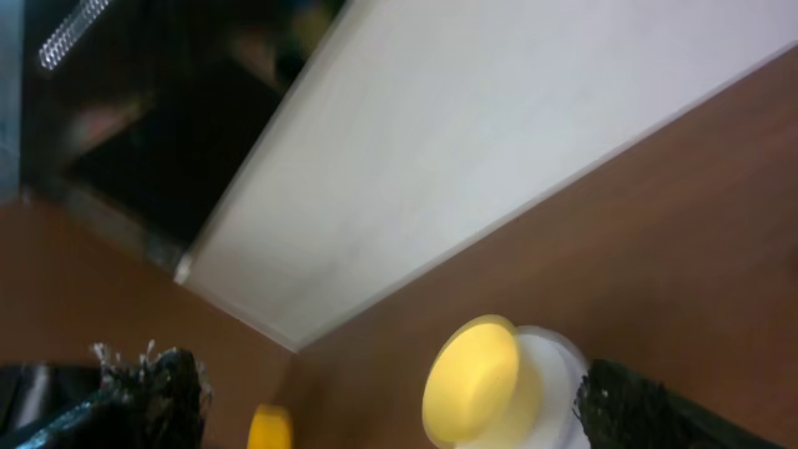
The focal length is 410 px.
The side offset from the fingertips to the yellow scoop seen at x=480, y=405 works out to 8.1 cm right.
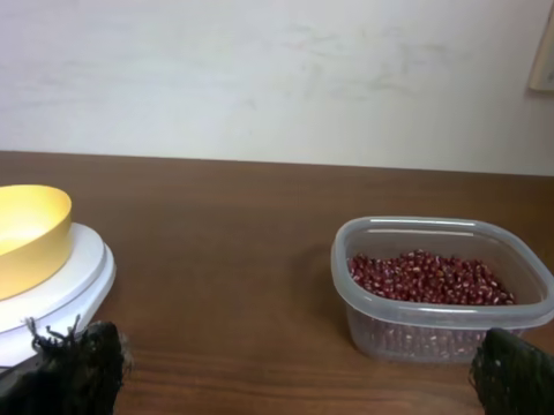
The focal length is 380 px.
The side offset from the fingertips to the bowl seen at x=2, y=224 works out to 27.5 cm left.
